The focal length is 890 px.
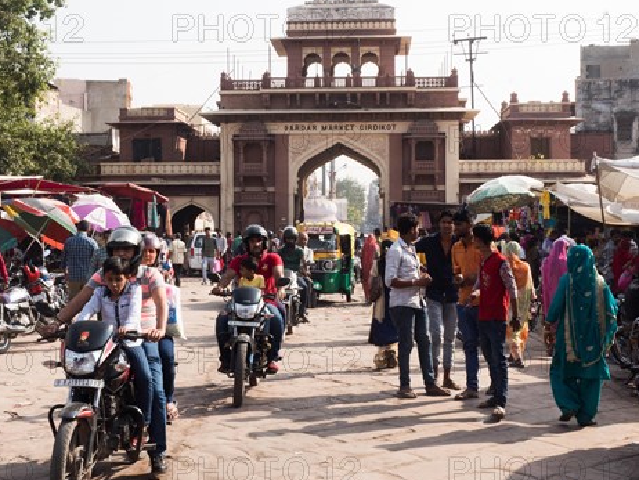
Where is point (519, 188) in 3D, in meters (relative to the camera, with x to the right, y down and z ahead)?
(3.49, -0.89, 15.53)

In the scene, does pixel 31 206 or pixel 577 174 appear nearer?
pixel 31 206

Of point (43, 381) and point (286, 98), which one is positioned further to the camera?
point (286, 98)

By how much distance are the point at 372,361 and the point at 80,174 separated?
1080 inches

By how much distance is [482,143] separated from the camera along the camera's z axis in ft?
128

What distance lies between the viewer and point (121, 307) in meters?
5.08

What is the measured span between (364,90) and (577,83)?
1261 cm

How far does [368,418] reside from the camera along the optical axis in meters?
6.60

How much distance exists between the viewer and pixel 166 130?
37130 mm

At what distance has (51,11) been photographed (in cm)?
2302

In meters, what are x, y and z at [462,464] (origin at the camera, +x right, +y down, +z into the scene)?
(0.84, 1.32, 5.28)

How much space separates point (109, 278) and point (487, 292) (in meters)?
3.03

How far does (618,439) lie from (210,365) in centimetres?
458

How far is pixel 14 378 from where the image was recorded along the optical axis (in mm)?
8569

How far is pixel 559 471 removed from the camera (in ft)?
16.9

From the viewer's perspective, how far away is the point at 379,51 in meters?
36.0

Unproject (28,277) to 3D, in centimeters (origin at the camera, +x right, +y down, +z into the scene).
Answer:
(-383, 49, 1166)

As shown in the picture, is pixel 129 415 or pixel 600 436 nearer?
pixel 129 415

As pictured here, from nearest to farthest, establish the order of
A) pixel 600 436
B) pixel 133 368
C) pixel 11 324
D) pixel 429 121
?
pixel 133 368, pixel 600 436, pixel 11 324, pixel 429 121

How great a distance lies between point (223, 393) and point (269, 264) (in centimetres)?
117

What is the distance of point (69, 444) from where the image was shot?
14.3ft

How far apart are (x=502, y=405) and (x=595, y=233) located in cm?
1163

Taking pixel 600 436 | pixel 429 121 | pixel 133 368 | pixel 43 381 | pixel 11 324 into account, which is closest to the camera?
pixel 133 368
